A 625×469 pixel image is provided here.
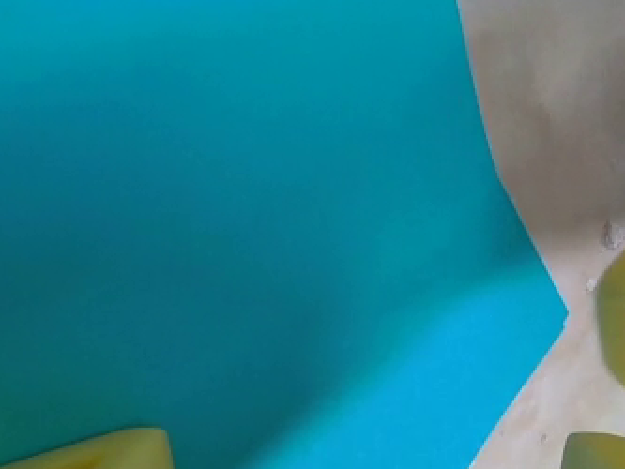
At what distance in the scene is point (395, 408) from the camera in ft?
0.398

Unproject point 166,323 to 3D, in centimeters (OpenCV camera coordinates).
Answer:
(-1.9, 1.1, 9.6)

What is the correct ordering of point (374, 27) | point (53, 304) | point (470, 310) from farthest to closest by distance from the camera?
1. point (470, 310)
2. point (374, 27)
3. point (53, 304)

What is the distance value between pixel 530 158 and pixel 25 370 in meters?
0.090

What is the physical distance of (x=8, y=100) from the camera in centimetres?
8.2

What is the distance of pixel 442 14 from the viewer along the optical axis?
0.378 feet

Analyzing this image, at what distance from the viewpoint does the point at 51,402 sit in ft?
0.294

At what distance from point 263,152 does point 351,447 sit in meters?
0.049

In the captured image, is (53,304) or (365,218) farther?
(365,218)

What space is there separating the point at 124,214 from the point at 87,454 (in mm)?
28

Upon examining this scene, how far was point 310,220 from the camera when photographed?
4.21 inches

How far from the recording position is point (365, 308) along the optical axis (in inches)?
4.52

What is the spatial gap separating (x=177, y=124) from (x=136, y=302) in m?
0.023

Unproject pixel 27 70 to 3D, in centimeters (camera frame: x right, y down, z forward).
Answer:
(-3.1, -1.8, 8.3)

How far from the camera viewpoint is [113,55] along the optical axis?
0.287 ft

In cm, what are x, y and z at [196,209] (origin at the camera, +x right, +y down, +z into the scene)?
(-1.5, -0.3, 9.6)

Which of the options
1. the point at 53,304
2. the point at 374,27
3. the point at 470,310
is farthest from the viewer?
the point at 470,310

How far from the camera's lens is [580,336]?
0.148m

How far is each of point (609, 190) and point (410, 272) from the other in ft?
0.180

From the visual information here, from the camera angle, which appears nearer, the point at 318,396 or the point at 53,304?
the point at 53,304

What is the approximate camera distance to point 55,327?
0.290ft
